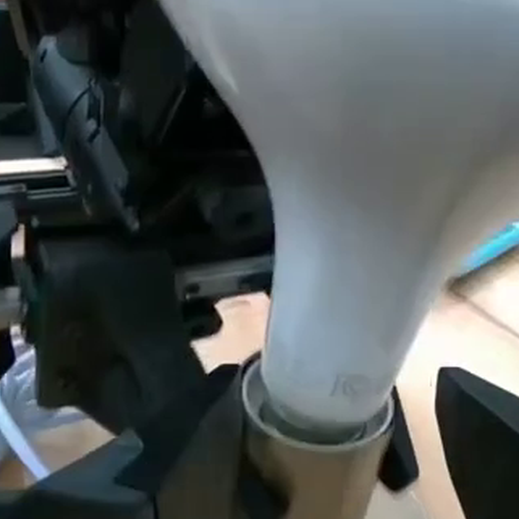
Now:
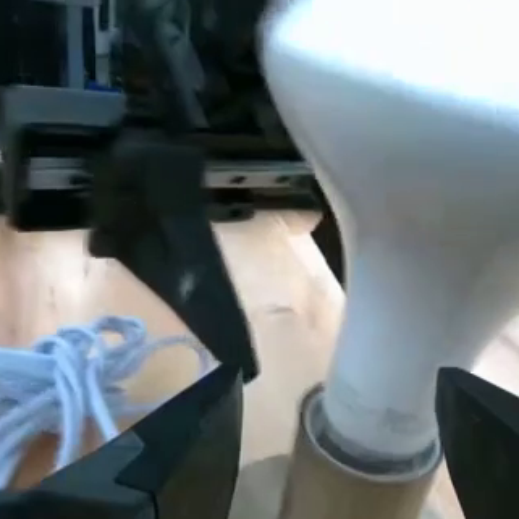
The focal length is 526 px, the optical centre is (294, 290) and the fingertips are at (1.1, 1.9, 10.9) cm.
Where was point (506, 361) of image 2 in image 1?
[480, 331]
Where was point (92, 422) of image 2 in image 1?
[14, 458]
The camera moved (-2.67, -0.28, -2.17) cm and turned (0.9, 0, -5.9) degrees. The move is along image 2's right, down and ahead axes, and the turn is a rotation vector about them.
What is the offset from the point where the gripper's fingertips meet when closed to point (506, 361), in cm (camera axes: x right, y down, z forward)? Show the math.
In image 1: (480, 331)
Lens distortion: small
Without the rotation = (480, 331) rotated by (-0.9, 0, 5.9) degrees = (475, 358)
Disparity in x = 475 - 506 = -31 px
Pixels from centre = 475 - 294 = 181 px
Depth = (focal length × move right - pixels from centre × move ahead) / disparity = (526 × (-2.67) - 181 × (-2.17)) / (-31) = (-1404.42 - (-392.77)) / (-31) = -1011.65 / (-31) = 32.6 cm
Right of the camera = (x - centre x) × depth / focal length = (506 - 294) × 32.6 / 526 = 13.1 cm
Down from the camera = (y - centre y) × depth / focal length = (361 - 290) × 32.6 / 526 = 4.4 cm
Offset = (right, down, depth) - fingertips = (13.1, 4.4, 32.6) - (1.1, 1.9, 10.9) = (12.0, 2.5, 21.7) cm
If I closed now, would that point be between the fingertips? no
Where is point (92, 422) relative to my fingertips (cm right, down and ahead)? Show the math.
In image 1: (14, 458)
Lens distortion: small
Without the rotation = (14, 458) rotated by (-0.9, 0, 5.9) degrees = (-4, 437)
Disparity in x = -4 - 92 = -96 px
Pixels from centre = -4 - 294 = -298 px
Depth = (focal length × move right - pixels from centre × move ahead) / disparity = (526 × (-2.67) - (-298) × (-2.17)) / (-96) = (-1404.42 - 646.66) / (-96) = -2051.08 / (-96) = 21.4 cm
Right of the camera = (x - centre x) × depth / focal length = (92 - 294) × 21.4 / 526 = -8.2 cm
Down from the camera = (y - centre y) × depth / focal length = (422 - 290) × 21.4 / 526 = 5.4 cm
Offset = (right, down, depth) - fingertips = (-8.2, 5.4, 21.4) - (1.1, 1.9, 10.9) = (-9.3, 3.5, 10.5) cm
If I closed now, would that point be between the fingertips? no
